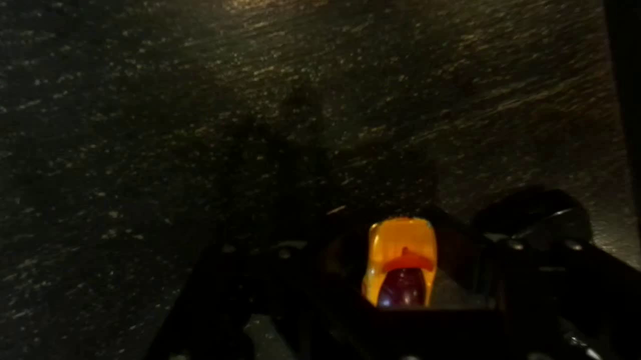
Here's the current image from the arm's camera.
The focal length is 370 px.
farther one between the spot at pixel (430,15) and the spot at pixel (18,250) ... spot at pixel (430,15)
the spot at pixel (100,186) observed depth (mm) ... 145
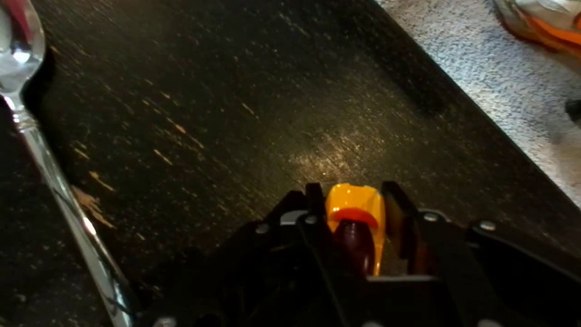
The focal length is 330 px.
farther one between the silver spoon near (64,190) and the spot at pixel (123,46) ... spot at pixel (123,46)
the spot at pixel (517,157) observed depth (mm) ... 238
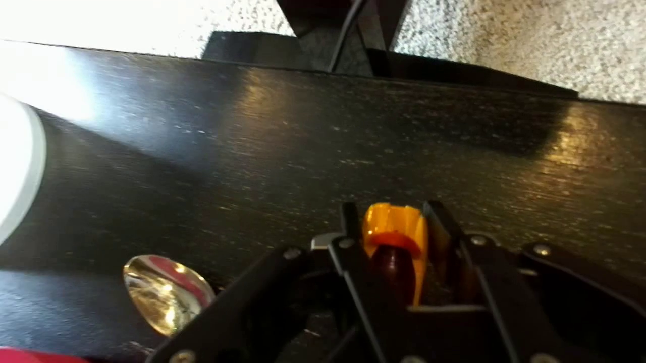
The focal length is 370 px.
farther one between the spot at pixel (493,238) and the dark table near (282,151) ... dark table near (282,151)
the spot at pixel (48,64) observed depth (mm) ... 355
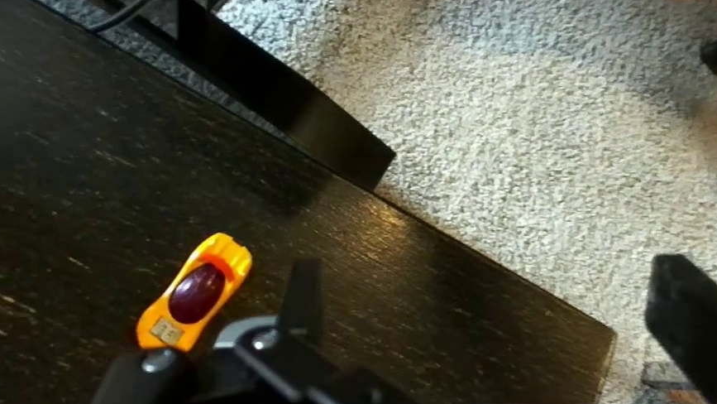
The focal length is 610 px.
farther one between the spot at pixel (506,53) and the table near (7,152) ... spot at pixel (506,53)
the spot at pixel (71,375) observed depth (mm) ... 319
